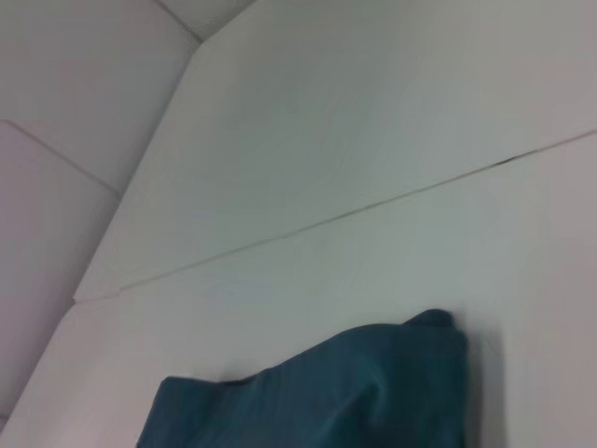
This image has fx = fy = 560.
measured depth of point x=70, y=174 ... 94.0 centimeters.
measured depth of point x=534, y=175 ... 35.4 centimeters.
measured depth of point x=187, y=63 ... 113.6 centimeters.
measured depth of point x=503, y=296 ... 32.2 centimeters.
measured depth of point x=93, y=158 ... 97.2 centimeters.
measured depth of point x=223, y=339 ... 50.3 centimeters.
